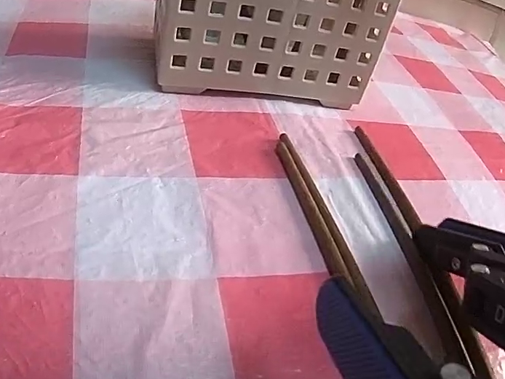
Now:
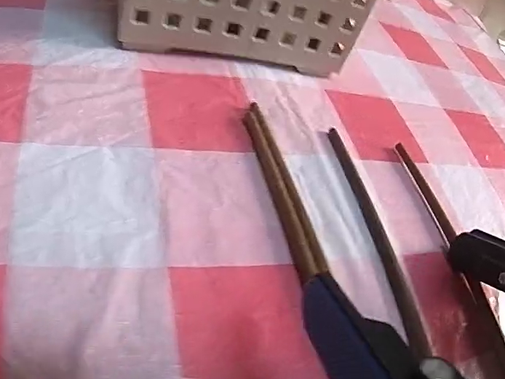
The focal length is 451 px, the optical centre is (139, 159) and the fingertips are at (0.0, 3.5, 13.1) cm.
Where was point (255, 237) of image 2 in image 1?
[293, 250]
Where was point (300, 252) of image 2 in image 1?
[334, 261]
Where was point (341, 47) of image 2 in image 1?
[359, 79]
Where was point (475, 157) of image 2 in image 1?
[490, 171]
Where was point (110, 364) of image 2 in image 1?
[171, 362]
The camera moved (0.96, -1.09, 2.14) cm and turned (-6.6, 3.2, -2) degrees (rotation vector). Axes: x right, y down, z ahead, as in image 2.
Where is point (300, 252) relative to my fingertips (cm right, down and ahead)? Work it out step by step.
Same point in image 1: (334, 261)
Lens distortion: too large to triangulate
Estimated depth ≈ 17.0 cm
Right of the camera ≈ 6.5 cm
Down from the camera ≈ 3.7 cm
Offset = (right, down, depth) - fingertips = (6.5, 3.7, 17.0) - (0.0, 3.5, 13.1) = (6.5, 0.2, 3.9) cm
If I closed now, would that point be between the fingertips? no
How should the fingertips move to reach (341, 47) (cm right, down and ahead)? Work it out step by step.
Same point in image 1: (359, 79)
Lens distortion: too large to triangulate
Estimated depth ≈ 24.6 cm
Right of the camera ≈ 12.2 cm
Down from the camera ≈ -6.8 cm
Offset = (right, down, depth) - fingertips = (12.2, -6.8, 24.6) - (0.0, 3.5, 13.1) = (12.2, -10.3, 11.5) cm
If I closed now, would that point be between the fingertips? no
